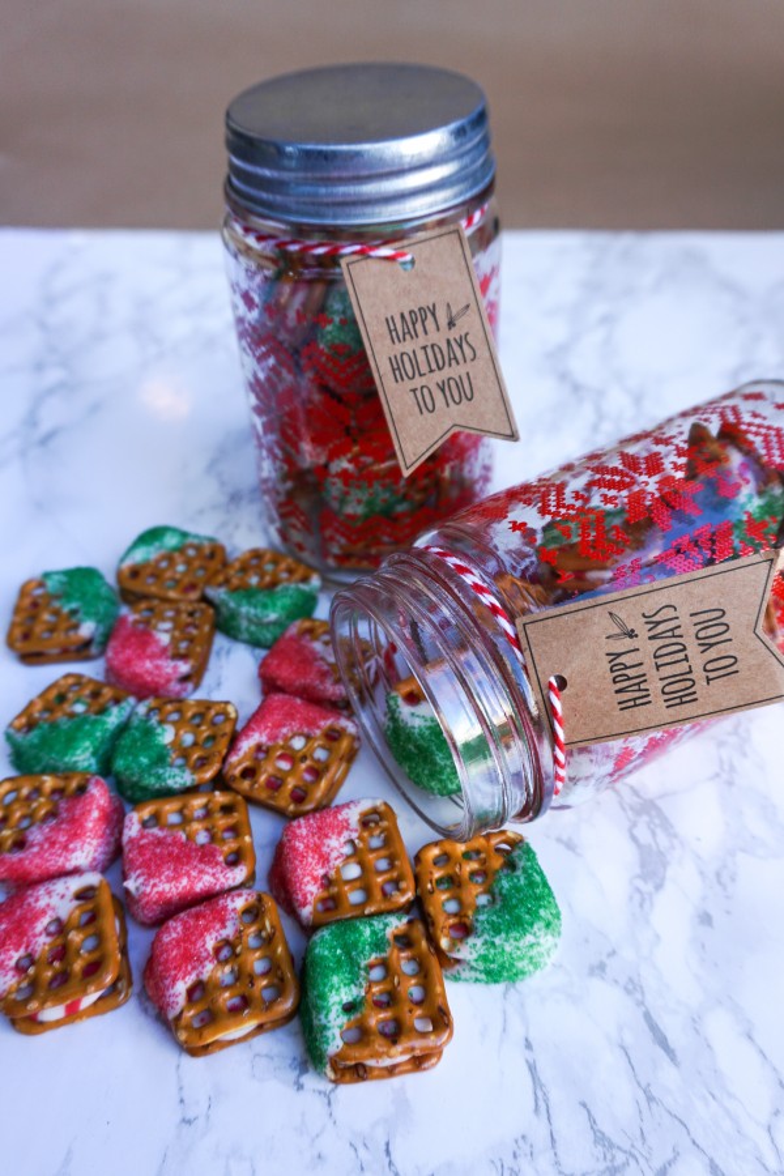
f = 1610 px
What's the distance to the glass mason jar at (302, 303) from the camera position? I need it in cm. 41.3
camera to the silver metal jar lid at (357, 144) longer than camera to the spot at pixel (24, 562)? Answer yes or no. No.
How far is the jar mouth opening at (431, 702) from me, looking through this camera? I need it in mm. 379
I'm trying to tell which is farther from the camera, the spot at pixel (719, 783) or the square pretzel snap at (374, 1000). spot at pixel (719, 783)
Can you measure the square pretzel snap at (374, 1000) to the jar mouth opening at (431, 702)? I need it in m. 0.070
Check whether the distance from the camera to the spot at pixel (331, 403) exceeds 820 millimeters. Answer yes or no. No.
